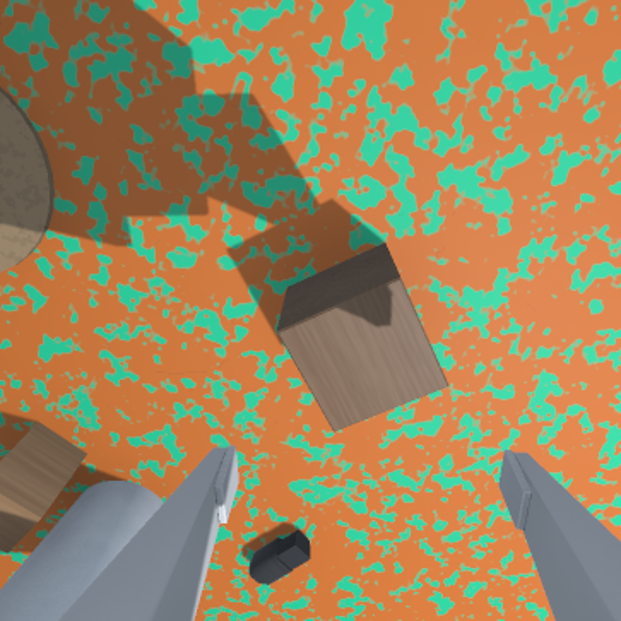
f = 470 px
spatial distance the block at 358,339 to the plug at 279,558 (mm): 177
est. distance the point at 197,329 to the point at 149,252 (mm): 46
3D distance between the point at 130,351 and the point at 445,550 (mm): 233
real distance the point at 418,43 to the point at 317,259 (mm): 106
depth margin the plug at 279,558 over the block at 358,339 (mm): 103
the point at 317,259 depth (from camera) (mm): 235
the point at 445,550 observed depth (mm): 308
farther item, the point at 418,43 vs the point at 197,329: point at 197,329
